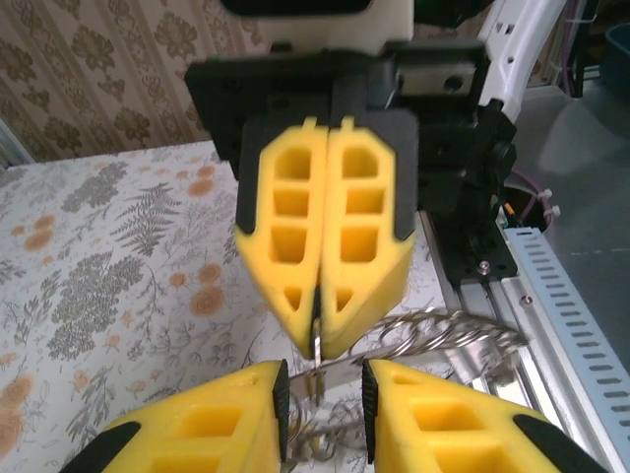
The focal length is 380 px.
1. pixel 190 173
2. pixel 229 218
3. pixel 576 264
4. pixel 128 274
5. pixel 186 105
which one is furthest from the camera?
pixel 186 105

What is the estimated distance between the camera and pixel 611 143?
526 millimetres

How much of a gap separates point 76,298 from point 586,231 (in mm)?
599

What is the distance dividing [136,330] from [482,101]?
0.419 metres

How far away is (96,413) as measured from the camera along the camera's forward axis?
1.160 feet

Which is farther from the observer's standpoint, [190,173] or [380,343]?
[190,173]

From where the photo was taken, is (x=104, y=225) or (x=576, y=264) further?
(x=104, y=225)

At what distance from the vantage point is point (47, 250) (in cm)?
52.5

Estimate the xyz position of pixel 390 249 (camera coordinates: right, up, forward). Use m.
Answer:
(0.019, -0.003, 0.102)

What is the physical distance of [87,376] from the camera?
1.254 ft

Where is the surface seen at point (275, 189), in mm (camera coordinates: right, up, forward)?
(-12, 13, 110)

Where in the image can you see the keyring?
(463, 333)

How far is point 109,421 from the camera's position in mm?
347

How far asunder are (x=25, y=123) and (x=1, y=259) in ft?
1.072

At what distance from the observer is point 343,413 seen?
0.324 m

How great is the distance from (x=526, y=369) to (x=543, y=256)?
137 mm

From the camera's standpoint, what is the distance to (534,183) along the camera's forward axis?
47.5 cm

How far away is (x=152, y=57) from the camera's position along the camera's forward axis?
24.68 inches
